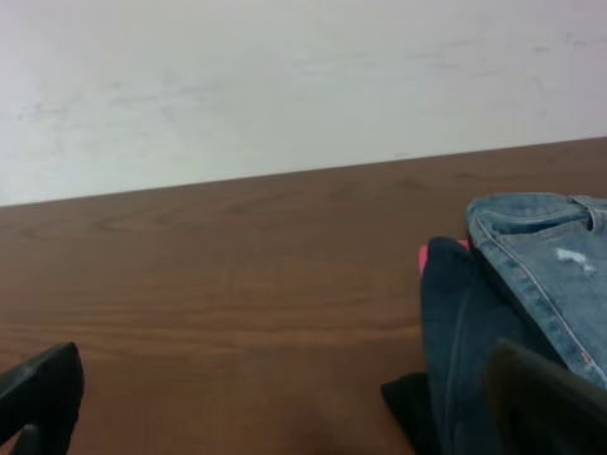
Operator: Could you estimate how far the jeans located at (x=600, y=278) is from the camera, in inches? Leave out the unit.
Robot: 10.9
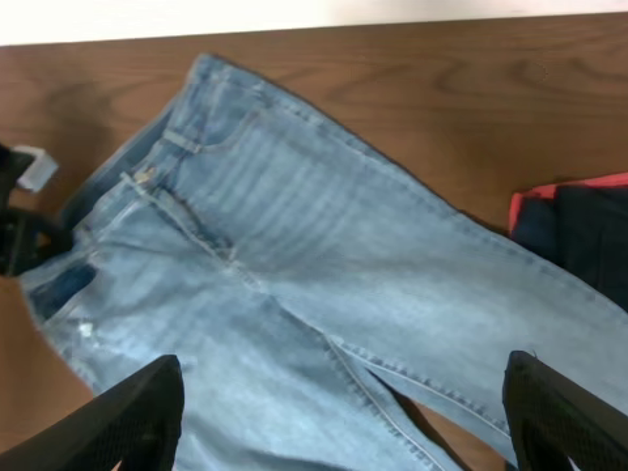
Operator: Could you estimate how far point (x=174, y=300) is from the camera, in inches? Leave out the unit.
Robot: 18.4
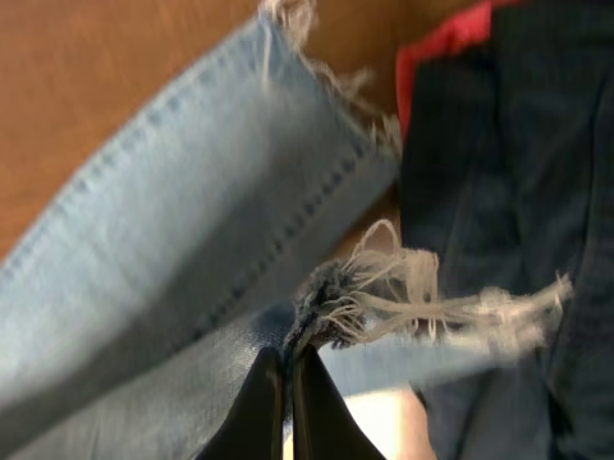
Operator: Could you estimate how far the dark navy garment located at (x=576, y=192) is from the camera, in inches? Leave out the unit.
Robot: 8.0
